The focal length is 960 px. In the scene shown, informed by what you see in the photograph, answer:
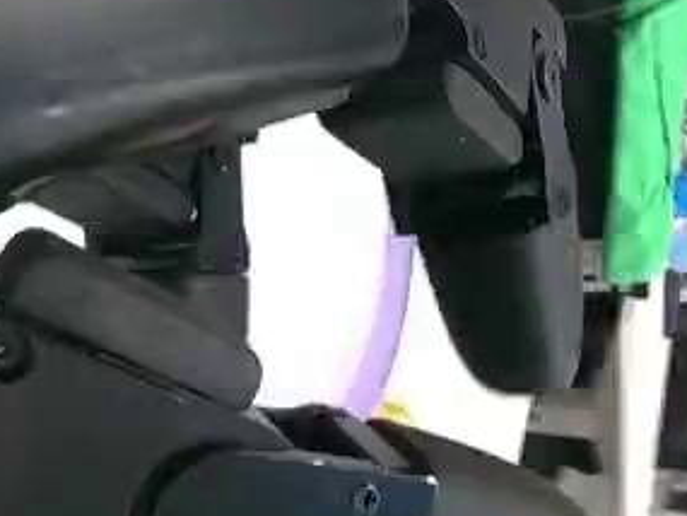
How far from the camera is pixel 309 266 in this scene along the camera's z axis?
0.428 m

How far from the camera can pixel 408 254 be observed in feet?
1.590

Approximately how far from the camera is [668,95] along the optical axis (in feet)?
3.521

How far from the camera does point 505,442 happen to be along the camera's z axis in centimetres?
82.7

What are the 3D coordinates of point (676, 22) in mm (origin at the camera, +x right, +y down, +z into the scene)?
(389, -276, 1097)

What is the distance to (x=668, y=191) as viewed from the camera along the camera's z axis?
109.5 centimetres

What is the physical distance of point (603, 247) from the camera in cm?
109.5

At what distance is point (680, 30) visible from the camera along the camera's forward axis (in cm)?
115.6

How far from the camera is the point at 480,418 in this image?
0.749 m

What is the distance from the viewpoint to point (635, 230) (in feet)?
3.479

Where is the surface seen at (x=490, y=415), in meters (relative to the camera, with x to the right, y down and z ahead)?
(0.122, 0.131, 0.774)
